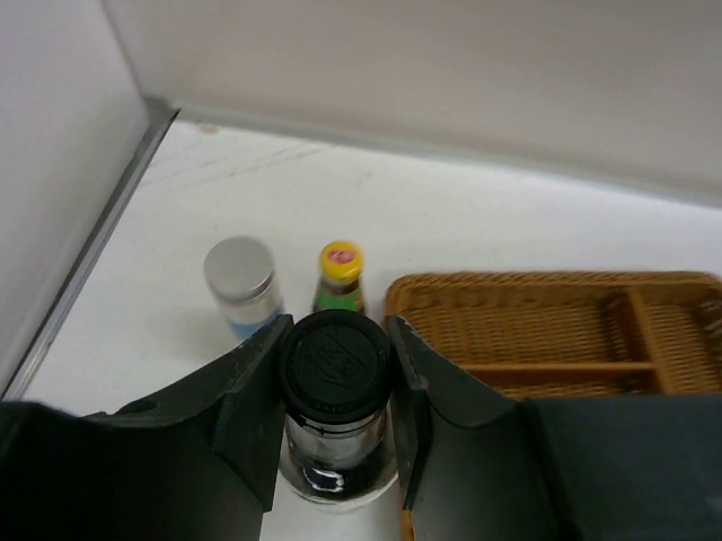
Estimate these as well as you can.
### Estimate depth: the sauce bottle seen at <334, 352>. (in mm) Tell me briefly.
Roughly 110 mm from the viewpoint.

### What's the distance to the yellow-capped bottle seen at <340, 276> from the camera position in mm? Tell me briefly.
323 mm or so.

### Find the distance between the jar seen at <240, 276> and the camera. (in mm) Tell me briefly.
Around 361 mm.

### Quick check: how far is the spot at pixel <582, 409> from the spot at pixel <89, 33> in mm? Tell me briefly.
Straight line: 683 mm.

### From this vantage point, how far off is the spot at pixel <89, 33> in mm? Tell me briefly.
Around 536 mm.

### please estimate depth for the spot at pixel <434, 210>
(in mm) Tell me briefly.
591 mm or so.

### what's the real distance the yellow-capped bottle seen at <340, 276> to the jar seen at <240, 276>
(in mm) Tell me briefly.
It comes to 91 mm.

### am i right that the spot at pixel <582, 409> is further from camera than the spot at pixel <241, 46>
Nope.

